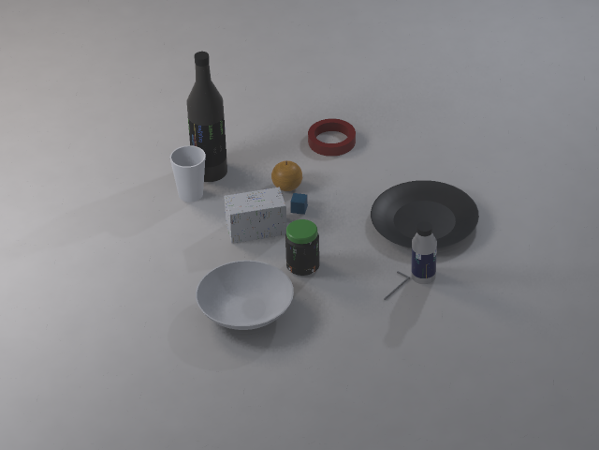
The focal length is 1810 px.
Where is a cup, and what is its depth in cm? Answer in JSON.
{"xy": [188, 172], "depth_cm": 376.1}
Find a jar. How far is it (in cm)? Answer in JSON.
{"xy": [302, 247], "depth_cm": 358.3}
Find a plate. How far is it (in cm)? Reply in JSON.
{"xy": [421, 205], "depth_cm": 379.1}
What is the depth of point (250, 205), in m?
3.690
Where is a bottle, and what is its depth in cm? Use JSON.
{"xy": [207, 120], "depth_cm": 377.0}
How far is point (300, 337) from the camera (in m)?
3.501
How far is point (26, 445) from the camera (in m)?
3.302
